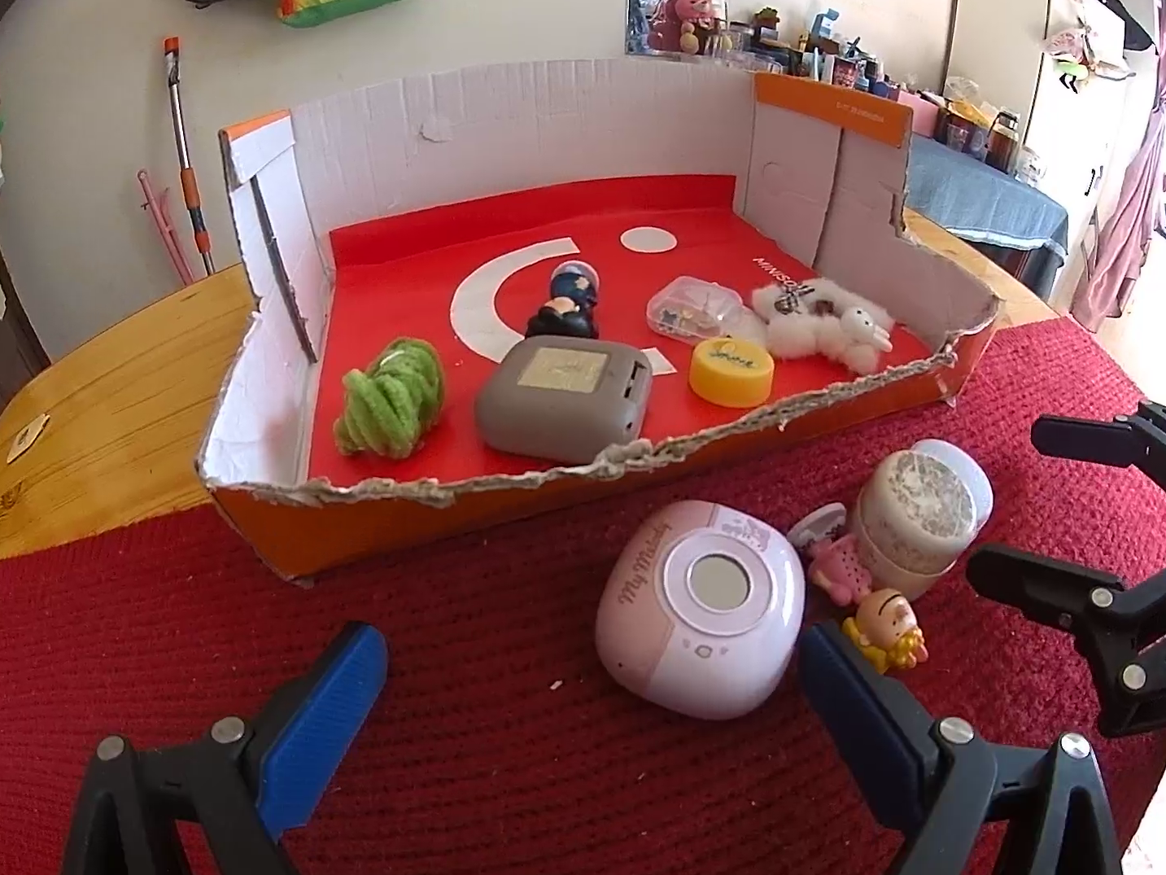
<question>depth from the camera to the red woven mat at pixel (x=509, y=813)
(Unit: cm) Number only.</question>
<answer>8.4</answer>
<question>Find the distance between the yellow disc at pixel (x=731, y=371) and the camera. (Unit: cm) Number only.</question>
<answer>14.4</answer>
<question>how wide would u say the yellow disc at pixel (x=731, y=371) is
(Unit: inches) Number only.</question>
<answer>1.0</answer>
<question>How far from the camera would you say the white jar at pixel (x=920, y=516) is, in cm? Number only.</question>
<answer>9.7</answer>
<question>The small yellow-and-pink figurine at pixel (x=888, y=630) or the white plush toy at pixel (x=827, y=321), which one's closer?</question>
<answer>small yellow-and-pink figurine</answer>
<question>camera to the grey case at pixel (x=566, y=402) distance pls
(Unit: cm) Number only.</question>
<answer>12.4</answer>
